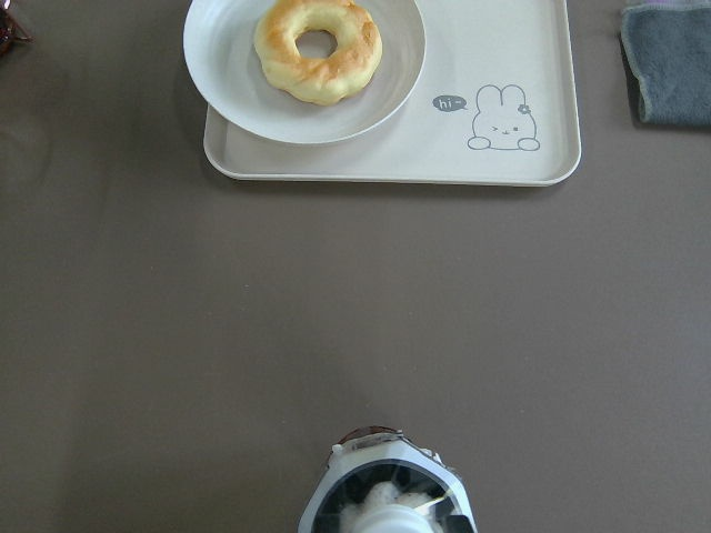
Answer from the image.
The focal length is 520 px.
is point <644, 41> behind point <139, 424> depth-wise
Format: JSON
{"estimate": true}
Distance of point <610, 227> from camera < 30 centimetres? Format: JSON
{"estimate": false}
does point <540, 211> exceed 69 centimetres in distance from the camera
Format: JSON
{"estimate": false}
